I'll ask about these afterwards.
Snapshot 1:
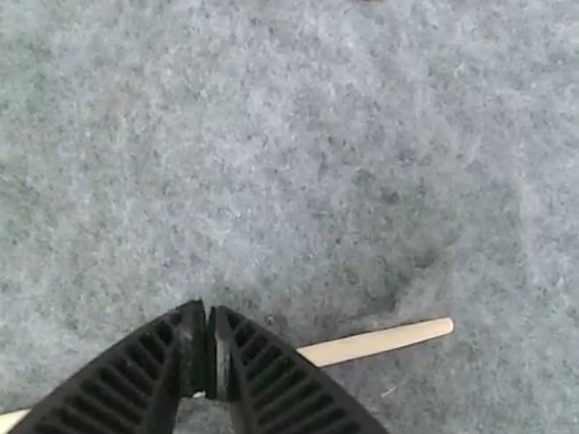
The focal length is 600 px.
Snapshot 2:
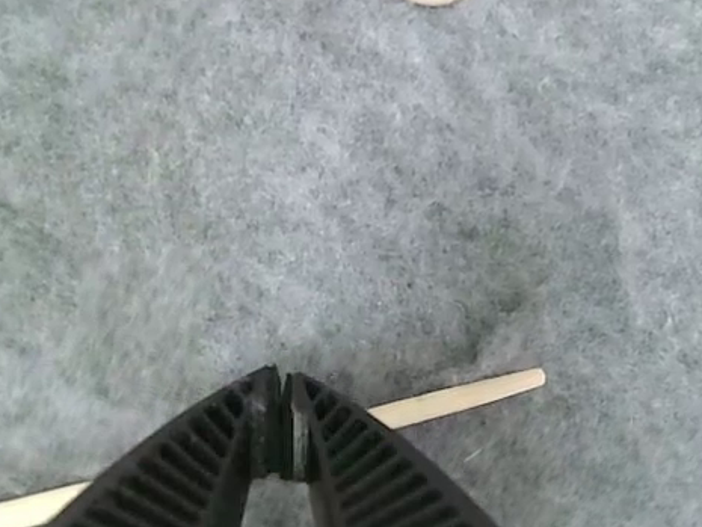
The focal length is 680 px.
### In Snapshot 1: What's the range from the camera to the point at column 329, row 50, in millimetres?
The point at column 329, row 50 sits about 175 mm away.

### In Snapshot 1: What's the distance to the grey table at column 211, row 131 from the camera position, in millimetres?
158 mm, roughly.

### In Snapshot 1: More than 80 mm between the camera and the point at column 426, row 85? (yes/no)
Yes

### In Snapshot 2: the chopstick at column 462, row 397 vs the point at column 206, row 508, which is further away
The chopstick at column 462, row 397 is further.

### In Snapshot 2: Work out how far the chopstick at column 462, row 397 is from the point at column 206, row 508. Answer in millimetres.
Approximately 81 mm.

